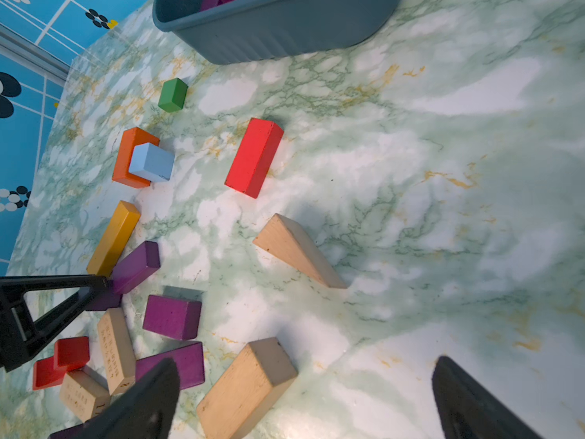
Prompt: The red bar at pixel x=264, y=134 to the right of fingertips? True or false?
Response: False.

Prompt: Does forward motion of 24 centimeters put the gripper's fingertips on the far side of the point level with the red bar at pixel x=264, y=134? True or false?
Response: True.

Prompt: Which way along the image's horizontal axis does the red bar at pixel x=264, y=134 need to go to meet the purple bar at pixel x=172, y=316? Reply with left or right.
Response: left

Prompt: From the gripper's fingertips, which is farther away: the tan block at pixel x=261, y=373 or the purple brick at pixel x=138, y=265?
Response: purple brick

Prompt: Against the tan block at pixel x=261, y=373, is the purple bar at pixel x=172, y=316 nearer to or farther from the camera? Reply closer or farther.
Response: farther

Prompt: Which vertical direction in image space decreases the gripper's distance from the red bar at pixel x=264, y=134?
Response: up

